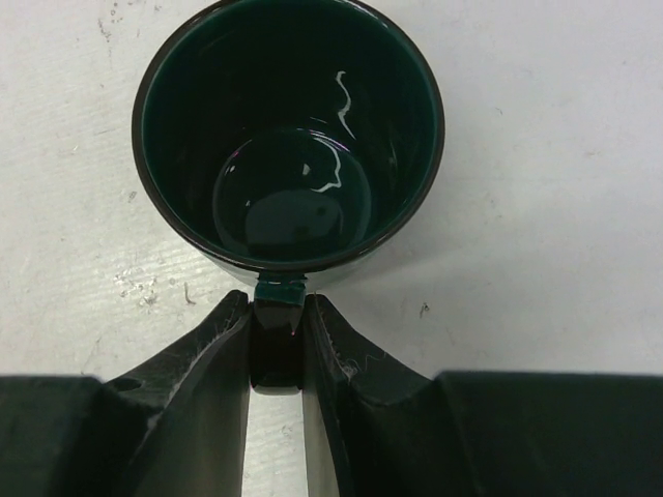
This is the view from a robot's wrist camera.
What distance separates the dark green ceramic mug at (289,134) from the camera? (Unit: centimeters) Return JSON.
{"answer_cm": 19.1}
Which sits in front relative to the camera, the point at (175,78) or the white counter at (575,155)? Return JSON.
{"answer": "point at (175,78)"}
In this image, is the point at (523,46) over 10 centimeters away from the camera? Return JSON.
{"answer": true}
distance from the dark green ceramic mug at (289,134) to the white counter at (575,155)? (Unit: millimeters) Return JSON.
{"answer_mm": 133}
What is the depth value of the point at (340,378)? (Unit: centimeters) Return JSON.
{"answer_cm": 8.0}
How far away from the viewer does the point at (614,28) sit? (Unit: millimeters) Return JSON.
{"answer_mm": 221}
